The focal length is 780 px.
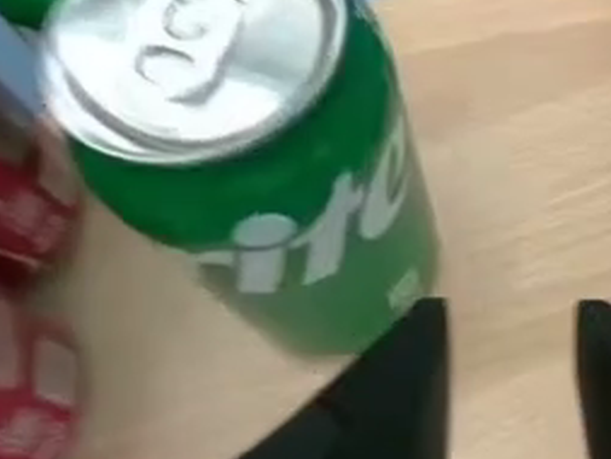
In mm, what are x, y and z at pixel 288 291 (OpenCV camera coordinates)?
(-3, 13, 172)

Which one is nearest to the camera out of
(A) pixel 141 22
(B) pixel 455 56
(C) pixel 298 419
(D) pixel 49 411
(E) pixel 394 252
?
(C) pixel 298 419

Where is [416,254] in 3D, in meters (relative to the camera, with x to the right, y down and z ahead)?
(0.030, 0.007, 0.204)

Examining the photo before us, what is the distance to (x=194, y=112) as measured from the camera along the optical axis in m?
0.136

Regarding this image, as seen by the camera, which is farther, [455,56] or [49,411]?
[455,56]

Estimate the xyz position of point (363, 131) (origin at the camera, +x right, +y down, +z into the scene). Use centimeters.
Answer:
(1.1, -1.8, 14.6)

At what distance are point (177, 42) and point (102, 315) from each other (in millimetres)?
143

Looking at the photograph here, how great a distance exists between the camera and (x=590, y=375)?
9.2 cm

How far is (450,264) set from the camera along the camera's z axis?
243 mm

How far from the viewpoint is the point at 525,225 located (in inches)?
9.57

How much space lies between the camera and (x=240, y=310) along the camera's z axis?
185 millimetres

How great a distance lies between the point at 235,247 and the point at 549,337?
0.380 ft

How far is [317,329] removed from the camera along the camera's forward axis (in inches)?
7.71

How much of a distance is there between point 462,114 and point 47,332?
0.480ft

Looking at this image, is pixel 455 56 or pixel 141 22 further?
pixel 455 56

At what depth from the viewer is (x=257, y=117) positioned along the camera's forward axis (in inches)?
5.24

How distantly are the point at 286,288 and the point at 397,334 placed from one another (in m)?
0.079

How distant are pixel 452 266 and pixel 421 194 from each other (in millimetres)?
55

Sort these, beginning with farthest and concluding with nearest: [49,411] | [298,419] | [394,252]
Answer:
[49,411] > [394,252] > [298,419]

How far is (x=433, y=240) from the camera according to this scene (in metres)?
0.225

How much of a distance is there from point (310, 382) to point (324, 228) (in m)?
0.095

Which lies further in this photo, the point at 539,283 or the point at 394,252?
the point at 539,283

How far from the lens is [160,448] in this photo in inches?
9.45
